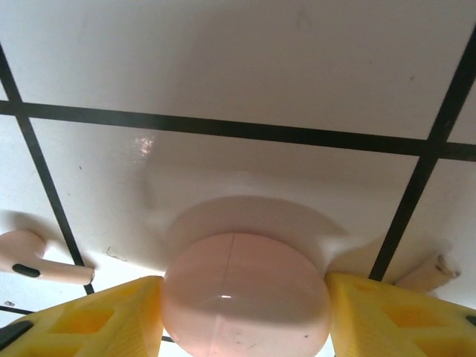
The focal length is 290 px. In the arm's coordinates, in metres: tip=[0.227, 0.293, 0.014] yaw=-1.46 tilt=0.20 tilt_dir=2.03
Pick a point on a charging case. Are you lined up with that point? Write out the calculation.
Charging case: at (245, 286)
Going straight down, the gripper lands at: (244, 290)
Error right in the picture ≈ 0.003 m
Error up in the picture ≈ 0.016 m
Picture right, in the arm's axes = (cos(yaw), sin(yaw)) = (cos(-1.46), sin(-1.46)) = (0.111, -0.994)
Picture up, in the arm's axes = (-sin(yaw), cos(yaw)) = (0.994, 0.111)
Move = error right · picture right + error up · picture up = 0.003 · (0.111, -0.994) + 0.016 · (0.994, 0.111) = (0.016, -0.001) m
New position = tip + move = (0.227, 0.293) + (0.016, -0.001) = (0.243, 0.292) m
Distance to move = √(0.016² + (-0.001)²) = 0.016 m
Lined up (within 0.02 m)? 0.016 < 0.02, so yes
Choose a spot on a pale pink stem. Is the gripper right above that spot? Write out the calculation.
Pale pink stem: at (425, 273)
Going straight down, the gripper lands at: (244, 290)
Error right in the picture ≈ 0.051 m
Error up in the picture ≈ 0.013 m
Picture right, in the arm's axes = (cos(yaw), sin(yaw)) = (cos(-1.46), sin(-1.46)) = (0.111, -0.994)
Picture up, in the arm's axes = (-sin(yaw), cos(yaw)) = (0.994, 0.111)
Move = error right · picture right + error up · picture up = 0.051 · (0.111, -0.994) + 0.013 · (0.994, 0.111) = (0.019, -0.049) m
New position = tip + move = (0.227, 0.293) + (0.019, -0.049) = (0.246, 0.244) m
Distance to move = √(0.019² + (-0.049)²) = 0.053 m
Lined up (within 0.02 m)? 0.053 ≥ 0.02, so no
